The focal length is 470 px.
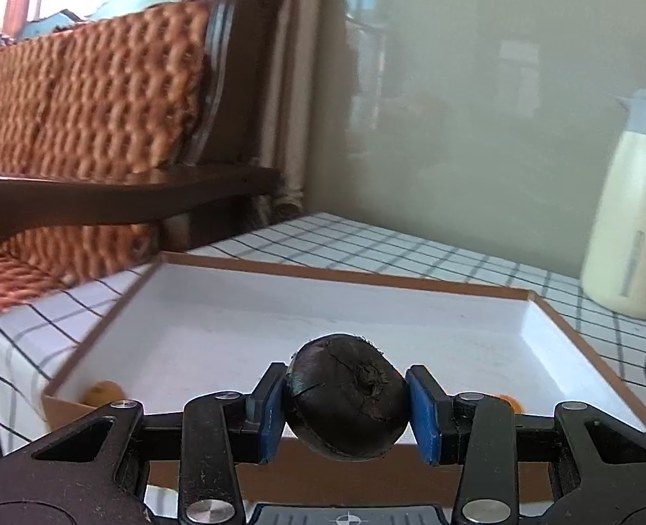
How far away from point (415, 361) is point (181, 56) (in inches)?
23.64

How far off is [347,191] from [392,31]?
283mm

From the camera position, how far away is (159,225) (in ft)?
2.231

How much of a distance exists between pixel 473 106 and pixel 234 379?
554 millimetres

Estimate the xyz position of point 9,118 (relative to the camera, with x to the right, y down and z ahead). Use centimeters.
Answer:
(-81.9, -36.9, 98.2)

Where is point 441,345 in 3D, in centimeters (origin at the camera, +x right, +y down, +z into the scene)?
(9.7, 6.8, 37.6)

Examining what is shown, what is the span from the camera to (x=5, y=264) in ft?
2.713

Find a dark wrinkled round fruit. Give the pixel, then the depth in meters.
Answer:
[347,406], 0.125 meters

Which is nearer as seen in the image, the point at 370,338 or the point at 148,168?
the point at 370,338

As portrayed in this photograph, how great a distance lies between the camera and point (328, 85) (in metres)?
0.772

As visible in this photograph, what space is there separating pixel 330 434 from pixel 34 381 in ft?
0.880

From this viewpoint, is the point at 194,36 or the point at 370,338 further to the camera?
the point at 194,36

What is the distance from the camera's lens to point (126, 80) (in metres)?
0.739

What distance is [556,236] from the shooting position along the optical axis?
632mm

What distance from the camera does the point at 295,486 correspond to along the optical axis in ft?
0.661

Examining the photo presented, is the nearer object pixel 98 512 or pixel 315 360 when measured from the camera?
pixel 98 512

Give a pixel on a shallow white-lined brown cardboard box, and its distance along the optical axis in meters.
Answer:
(551,325), 0.353 meters

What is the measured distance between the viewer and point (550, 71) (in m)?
0.587

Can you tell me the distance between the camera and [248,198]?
0.777m
